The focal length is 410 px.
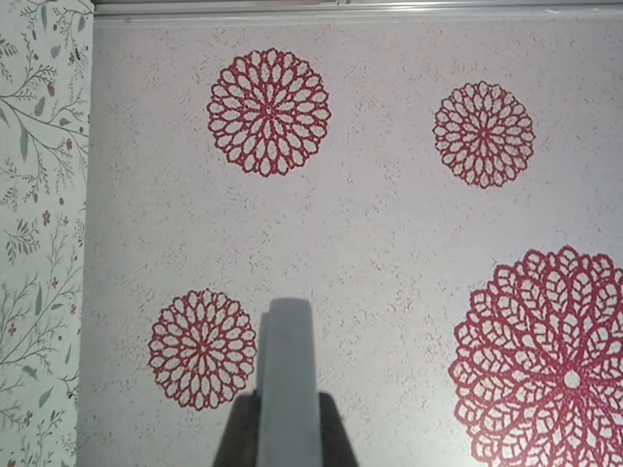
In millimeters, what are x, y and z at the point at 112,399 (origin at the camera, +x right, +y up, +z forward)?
(-313, -239, 656)

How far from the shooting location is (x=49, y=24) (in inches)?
18.70

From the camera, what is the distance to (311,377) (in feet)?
0.286

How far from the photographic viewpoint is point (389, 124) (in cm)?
69.6

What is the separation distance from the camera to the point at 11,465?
1.443ft

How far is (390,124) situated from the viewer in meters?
0.696

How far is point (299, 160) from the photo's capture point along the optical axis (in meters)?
0.684

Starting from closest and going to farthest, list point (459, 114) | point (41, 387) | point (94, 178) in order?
point (41, 387)
point (94, 178)
point (459, 114)

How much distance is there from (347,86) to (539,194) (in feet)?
1.188

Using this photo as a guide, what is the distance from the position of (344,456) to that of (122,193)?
0.676 metres

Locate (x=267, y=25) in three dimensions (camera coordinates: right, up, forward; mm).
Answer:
(-81, 342, 683)

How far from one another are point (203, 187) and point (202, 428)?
352 millimetres

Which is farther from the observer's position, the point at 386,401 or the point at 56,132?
the point at 386,401

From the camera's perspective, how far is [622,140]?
0.723 meters

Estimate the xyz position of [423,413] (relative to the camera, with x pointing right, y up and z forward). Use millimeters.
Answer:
(169, -258, 691)

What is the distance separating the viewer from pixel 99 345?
0.655 metres

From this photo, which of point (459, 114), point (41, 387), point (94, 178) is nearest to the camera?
point (41, 387)

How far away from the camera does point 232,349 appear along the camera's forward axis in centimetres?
67.1

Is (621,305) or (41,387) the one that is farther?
(621,305)

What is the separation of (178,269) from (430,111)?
19.23 inches

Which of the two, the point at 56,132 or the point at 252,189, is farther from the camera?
the point at 252,189

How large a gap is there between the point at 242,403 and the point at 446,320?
2.168 ft

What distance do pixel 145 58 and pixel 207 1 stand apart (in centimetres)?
14.0
